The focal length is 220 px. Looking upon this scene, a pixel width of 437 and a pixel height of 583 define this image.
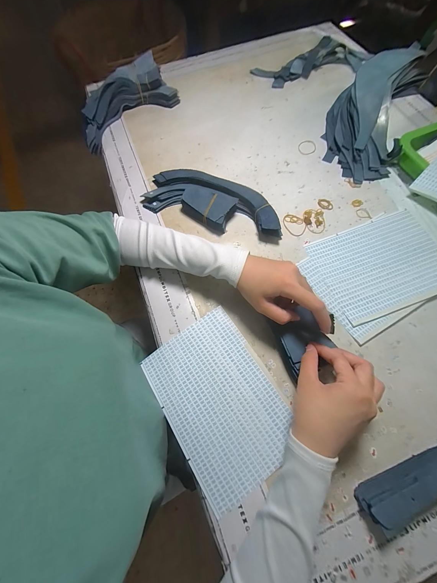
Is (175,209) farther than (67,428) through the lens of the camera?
Yes

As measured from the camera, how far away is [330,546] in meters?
0.278

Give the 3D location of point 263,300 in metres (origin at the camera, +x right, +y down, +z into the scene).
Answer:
(0.054, 0.008, 0.289)

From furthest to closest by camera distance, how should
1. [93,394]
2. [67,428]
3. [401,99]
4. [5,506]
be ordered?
[401,99] → [93,394] → [67,428] → [5,506]

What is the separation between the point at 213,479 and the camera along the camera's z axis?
11.54 inches

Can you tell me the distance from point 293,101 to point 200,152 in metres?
0.270

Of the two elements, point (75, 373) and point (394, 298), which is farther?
point (394, 298)

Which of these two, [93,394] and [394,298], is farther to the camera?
[394,298]

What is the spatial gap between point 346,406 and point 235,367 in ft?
0.444

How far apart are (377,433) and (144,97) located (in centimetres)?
74.9

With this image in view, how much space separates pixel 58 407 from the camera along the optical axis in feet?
0.548

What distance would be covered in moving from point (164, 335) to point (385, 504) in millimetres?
309

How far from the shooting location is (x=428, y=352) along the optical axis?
354 mm

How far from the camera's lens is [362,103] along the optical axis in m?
0.433

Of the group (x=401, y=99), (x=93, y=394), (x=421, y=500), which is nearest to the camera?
(x=93, y=394)

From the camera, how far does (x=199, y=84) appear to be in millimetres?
533

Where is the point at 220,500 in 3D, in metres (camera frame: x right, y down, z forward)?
(-0.001, 0.244, 0.287)

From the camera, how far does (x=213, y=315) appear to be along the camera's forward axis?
0.347 meters

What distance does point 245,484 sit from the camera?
0.952ft

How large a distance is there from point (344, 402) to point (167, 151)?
522mm

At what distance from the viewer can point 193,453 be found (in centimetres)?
30.0

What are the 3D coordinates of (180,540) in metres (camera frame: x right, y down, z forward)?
(-0.152, 0.908, 0.896)

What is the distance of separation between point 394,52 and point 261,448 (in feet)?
2.629
